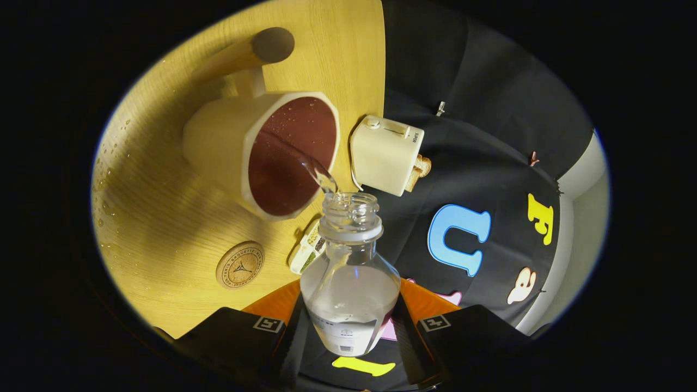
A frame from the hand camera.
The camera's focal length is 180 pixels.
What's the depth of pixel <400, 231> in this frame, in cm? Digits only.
65.0

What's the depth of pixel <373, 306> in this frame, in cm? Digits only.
8.5

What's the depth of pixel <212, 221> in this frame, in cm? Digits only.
13.9

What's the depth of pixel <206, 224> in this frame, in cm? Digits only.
13.1

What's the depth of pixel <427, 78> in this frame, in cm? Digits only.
66.3

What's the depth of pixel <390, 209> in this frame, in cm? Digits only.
68.4

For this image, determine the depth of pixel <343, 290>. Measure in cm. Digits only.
8.9

